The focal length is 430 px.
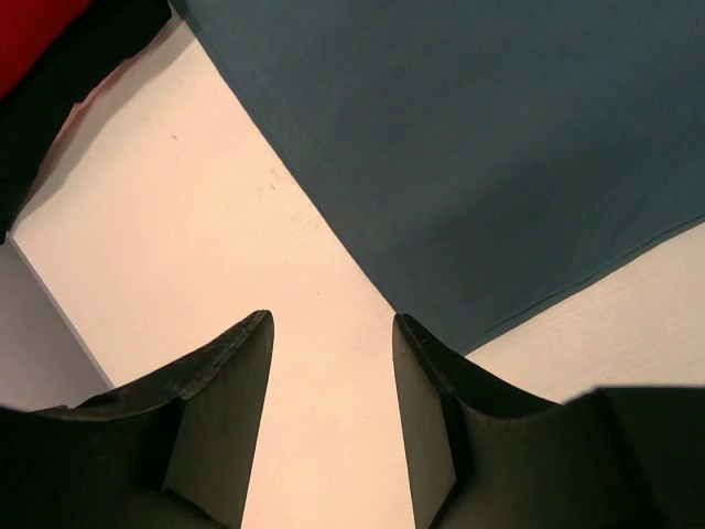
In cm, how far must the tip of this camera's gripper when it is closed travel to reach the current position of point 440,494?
7.8

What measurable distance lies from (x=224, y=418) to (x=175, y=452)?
28 millimetres

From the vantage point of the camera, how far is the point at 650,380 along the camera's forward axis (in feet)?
0.860

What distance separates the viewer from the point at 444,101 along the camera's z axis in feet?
0.834

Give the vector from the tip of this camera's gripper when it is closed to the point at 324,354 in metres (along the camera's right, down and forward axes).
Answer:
(-0.012, 0.044, 0.169)

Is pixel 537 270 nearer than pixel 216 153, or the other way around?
pixel 537 270

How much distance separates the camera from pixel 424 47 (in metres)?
0.250

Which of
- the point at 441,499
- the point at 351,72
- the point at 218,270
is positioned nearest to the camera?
the point at 441,499

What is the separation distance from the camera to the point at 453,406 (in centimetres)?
7.2

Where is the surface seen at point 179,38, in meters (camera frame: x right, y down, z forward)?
(-0.115, -0.159, 0.290)

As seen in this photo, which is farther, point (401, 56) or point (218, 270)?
point (218, 270)

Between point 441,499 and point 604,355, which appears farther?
point 604,355

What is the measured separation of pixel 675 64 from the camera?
220mm

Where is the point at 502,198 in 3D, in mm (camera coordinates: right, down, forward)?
(93, -44, 259)

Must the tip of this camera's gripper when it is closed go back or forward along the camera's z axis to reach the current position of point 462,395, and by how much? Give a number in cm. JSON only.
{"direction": "back", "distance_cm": 7.1}

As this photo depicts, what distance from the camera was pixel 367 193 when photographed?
28.1 centimetres

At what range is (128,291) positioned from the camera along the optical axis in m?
0.355

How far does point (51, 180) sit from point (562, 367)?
412 mm

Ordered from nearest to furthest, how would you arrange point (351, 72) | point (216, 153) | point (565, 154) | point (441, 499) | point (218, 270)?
1. point (441, 499)
2. point (565, 154)
3. point (351, 72)
4. point (216, 153)
5. point (218, 270)

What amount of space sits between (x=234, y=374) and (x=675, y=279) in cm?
26.0

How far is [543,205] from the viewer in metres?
0.254

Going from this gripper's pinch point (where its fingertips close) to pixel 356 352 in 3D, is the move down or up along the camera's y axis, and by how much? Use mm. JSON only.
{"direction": "down", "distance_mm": 41}

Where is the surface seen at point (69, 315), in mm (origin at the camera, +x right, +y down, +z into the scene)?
(-249, 39, 381)

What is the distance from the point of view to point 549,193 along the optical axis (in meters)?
0.251

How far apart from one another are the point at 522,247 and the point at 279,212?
0.162m

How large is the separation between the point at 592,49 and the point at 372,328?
0.687ft

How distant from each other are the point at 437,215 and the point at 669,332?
0.503ft
